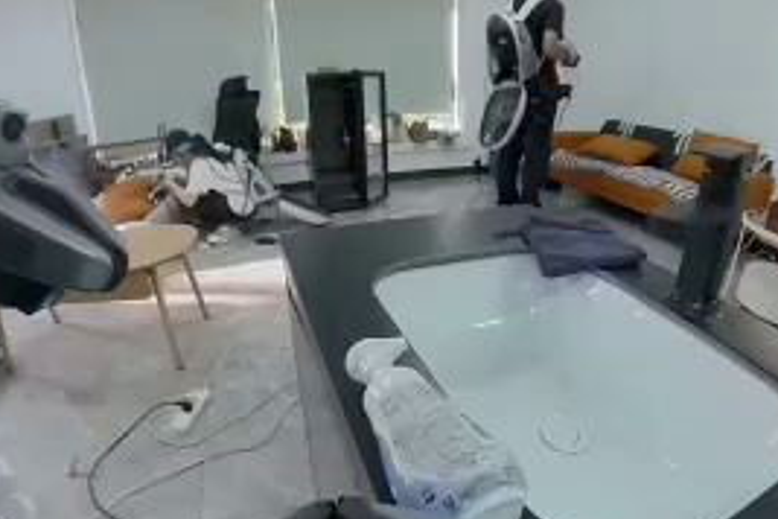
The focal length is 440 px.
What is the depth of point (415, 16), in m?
3.681
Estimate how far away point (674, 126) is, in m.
2.792
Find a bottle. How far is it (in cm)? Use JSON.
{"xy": [438, 444], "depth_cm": 22.4}
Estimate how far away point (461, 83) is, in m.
3.935
